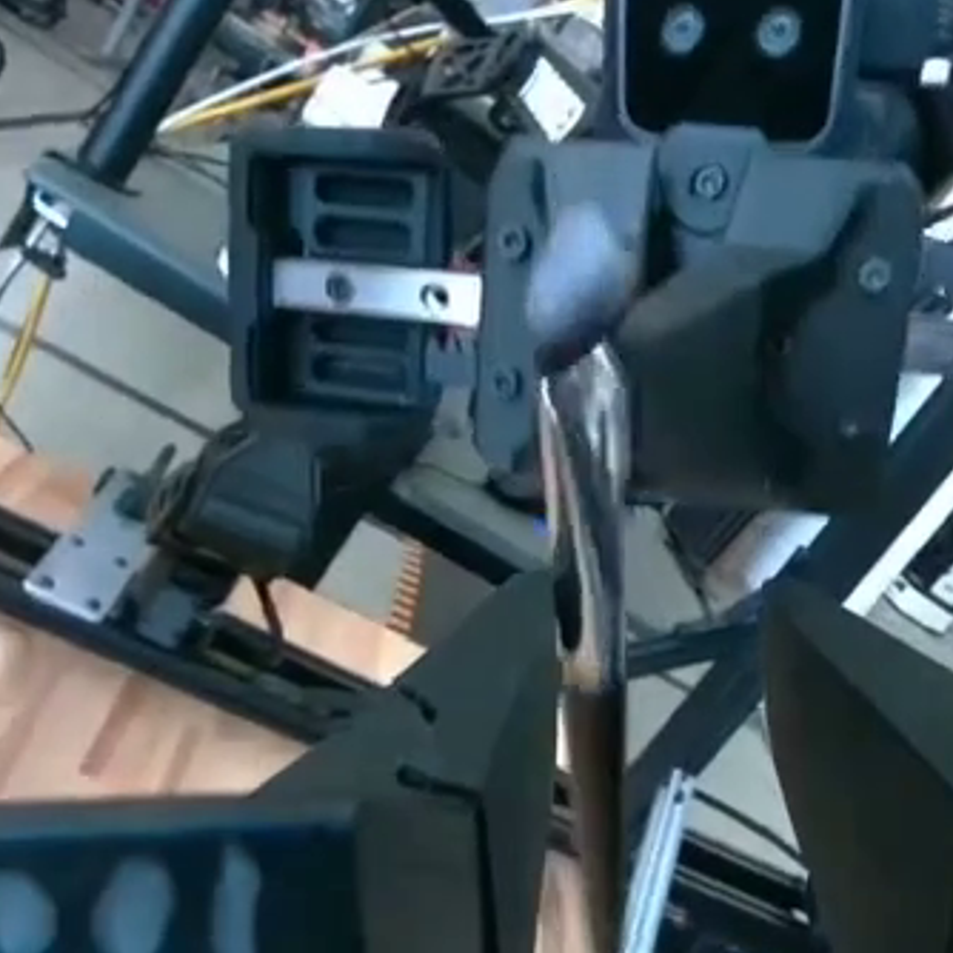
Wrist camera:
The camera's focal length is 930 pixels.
- Is the brush at column 586, row 617 sitting left or right of the fingertips?
A) right
B) left
- B
- How far back from the lens is the brush at column 586, row 617?
A) 14.8 centimeters
B) 4.0 centimeters
C) 9.6 centimeters
D) 6.2 centimeters
- C
